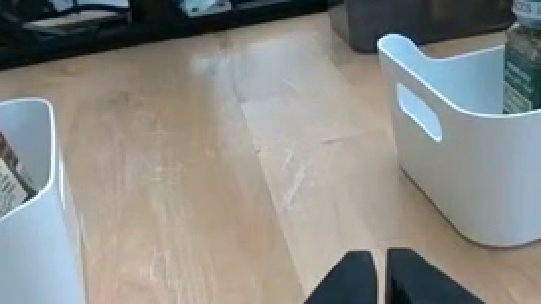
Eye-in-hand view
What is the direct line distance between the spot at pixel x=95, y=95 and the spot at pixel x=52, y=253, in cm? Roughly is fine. Somewhere around 33 cm.
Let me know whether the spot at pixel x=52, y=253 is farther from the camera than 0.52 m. no
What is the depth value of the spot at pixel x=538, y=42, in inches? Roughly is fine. Roughly 13 in from the viewpoint.
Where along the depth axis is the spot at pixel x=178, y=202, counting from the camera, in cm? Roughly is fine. The depth is 42 cm.
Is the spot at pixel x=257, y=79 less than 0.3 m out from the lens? no
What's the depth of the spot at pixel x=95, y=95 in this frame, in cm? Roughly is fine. About 61 cm.
